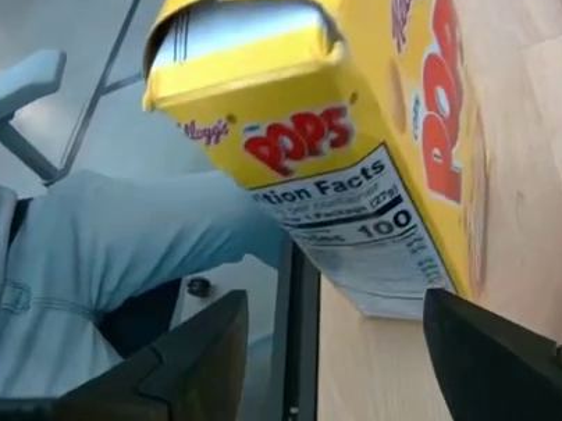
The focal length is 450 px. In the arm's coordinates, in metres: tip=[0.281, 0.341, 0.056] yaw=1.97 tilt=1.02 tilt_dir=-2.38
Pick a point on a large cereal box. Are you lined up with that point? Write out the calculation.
Large cereal box: at (306, 72)
Going straight down, the gripper lands at: (407, 365)
Error right in the image ≈ 0.024 m, after correcting for the viewing angle (in raw pixels, the point is left of the landing spot)
Error up in the image ≈ 0.007 m
Image right, in the arm's axes = (cos(yaw), sin(yaw)) = (cos(1.97), sin(1.97)) = (-0.389, 0.921)
Image up, in the arm's axes = (-sin(yaw), cos(yaw)) = (-0.921, -0.389)
Move = error right × image right + error up × image up = 0.024 × (-0.389, 0.921) + 0.007 × (-0.921, -0.389) = (-0.016, 0.019) m
New position = tip + move = (0.281, 0.341) + (-0.016, 0.019) = (0.265, 0.360) m
Distance to move = √((-0.016)² + 0.019²) = 0.025 m
Lined up (within 0.02 m)? 0.025 ≥ 0.02, so no
